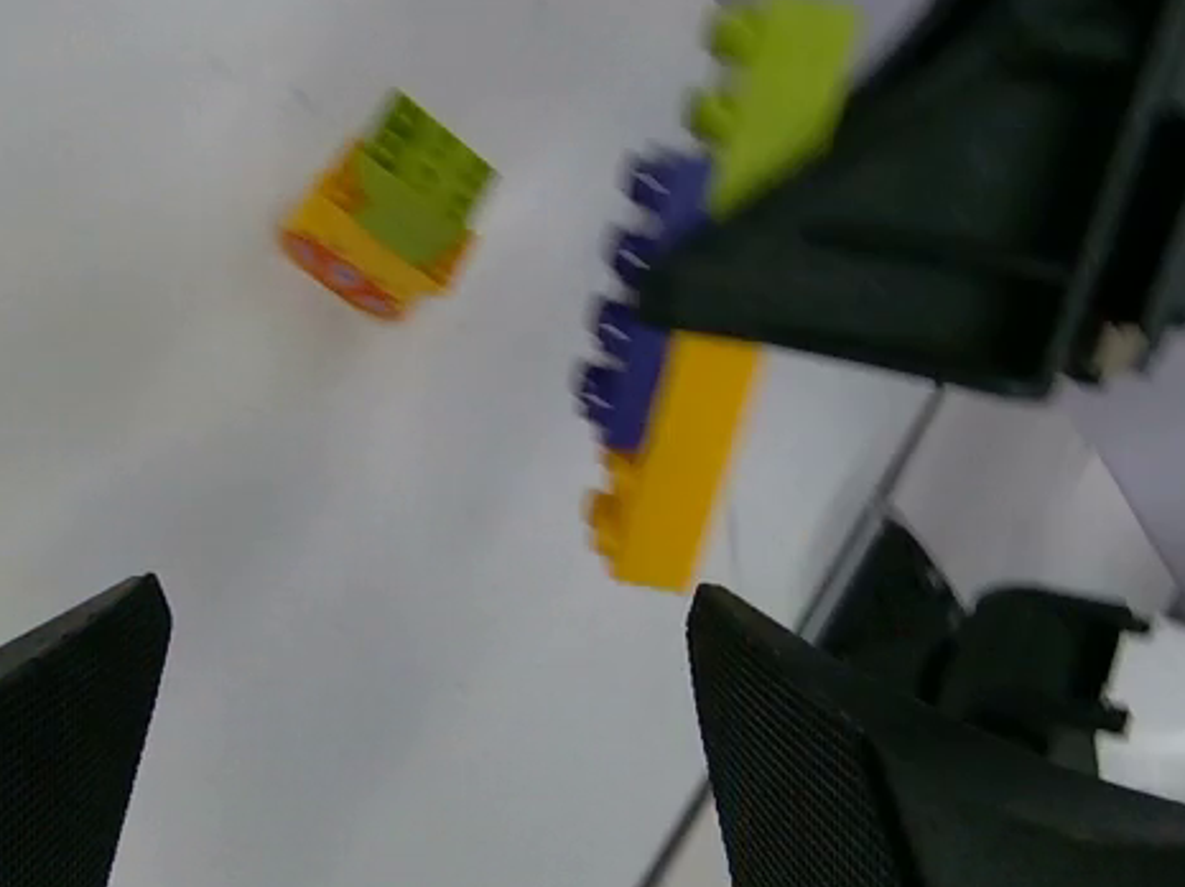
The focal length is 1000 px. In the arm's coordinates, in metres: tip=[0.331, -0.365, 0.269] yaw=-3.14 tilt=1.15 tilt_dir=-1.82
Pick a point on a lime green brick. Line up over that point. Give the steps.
Lime green brick: at (781, 77)
Going straight down, the gripper lands at: (115, 644)
Offset right in the image ~ 0.065 m
Offset up in the image ~ 0.101 m
Image right, in the arm's axes = (cos(yaw), sin(yaw)) = (cos(-3.14), sin(-3.14)) = (-1.000, -0.002)
Image up, in the arm's axes = (-sin(yaw), cos(yaw)) = (0.002, -1.000)
Move = offset right * image right + offset up * image up = 0.065 * (-1.000, -0.002) + 0.101 * (0.002, -1.000) = (-0.065, -0.101) m
Target = tip + move = (0.331, -0.365) + (-0.065, -0.101) = (0.266, -0.466) m
Length of the move = sqrt((-0.065)**2 + (-0.101)**2) = 0.120 m
Already lined up (within 0.02 m)? 0.120 >= 0.02, so no
